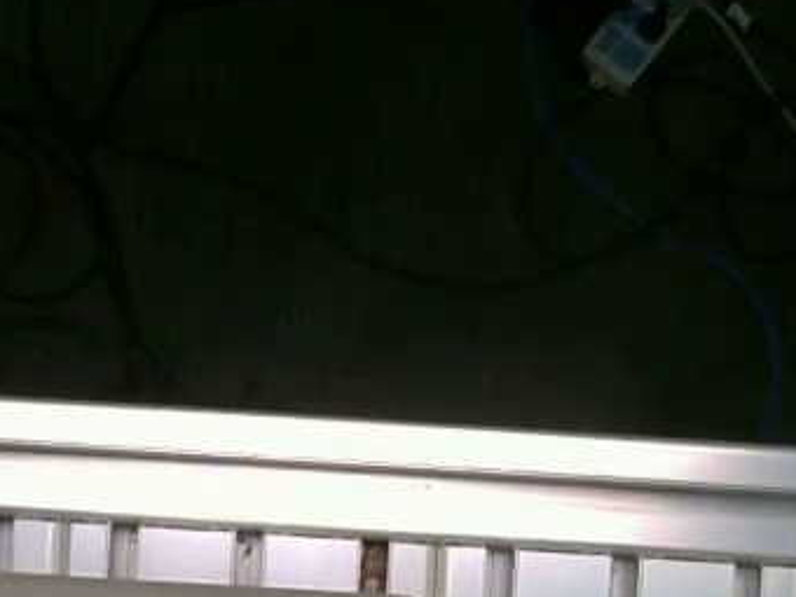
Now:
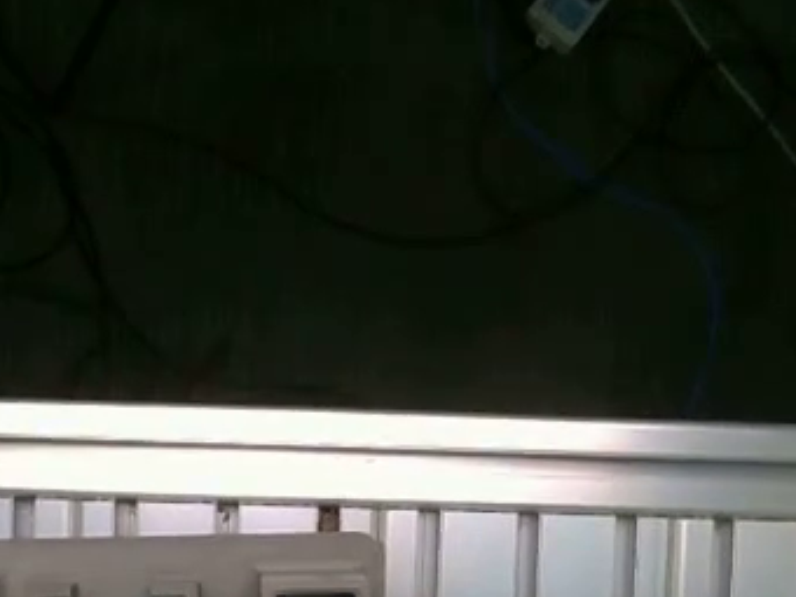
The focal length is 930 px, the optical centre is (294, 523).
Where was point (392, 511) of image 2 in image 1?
[454, 549]
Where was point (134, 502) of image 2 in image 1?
[135, 527]
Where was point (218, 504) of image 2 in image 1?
[238, 533]
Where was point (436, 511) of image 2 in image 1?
[509, 551]
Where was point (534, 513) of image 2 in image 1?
[631, 557]
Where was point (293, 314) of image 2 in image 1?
[329, 356]
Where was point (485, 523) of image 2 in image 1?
[570, 567]
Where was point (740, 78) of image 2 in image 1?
out of view
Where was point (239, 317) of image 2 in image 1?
[272, 357]
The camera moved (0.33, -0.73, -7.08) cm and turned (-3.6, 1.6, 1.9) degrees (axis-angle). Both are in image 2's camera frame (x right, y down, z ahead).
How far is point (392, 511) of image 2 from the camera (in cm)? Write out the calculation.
Match in image 1: (454, 549)
Lens distortion: small
Corrected for the turn = (454, 549) rotated by (3.6, -1.6, -1.9) degrees = (427, 486)
Shift in x = 427 - 392 = 35 px
Pixels from centre = 427 - 294 = 133 px
Depth = (focal length * move right - pixels from centre * move ahead) / shift = (930 * 0.33 - 133 * (-7.08)) / 35 = (306.9 - (-941.64)) / 35 = 1248.54 / 35 = 35.7 cm
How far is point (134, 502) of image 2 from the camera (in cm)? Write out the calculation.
Match in image 1: (135, 527)
Lens distortion: small
Corrected for the turn = (135, 527) rotated by (3.6, -1.6, -1.9) degrees = (107, 474)
Shift in y = 474 - 502 = -28 px
Pixels from centre = 474 - 523 = -49 px
Depth = (focal length * move down - pixels from centre * move ahead) / shift = (930 * (-0.73) - (-49) * (-7.08)) / (-28) = (-678.9 - 346.92) / (-28) = -1025.82 / (-28) = 36.6 cm
